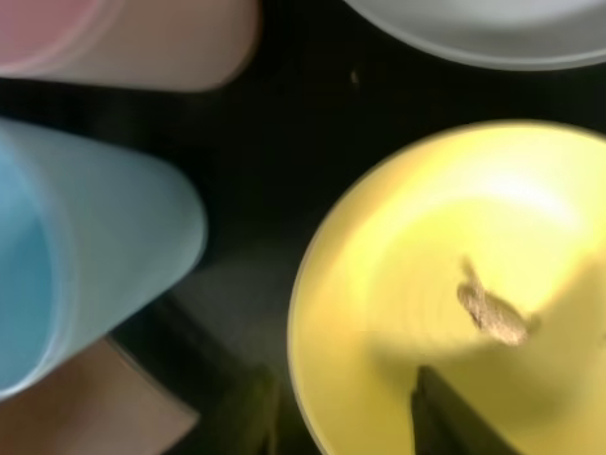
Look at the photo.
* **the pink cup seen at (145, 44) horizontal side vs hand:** Left.
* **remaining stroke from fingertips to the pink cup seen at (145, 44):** 4 centimeters.
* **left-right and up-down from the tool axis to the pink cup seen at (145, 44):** 5 centimeters left / 7 centimeters up.
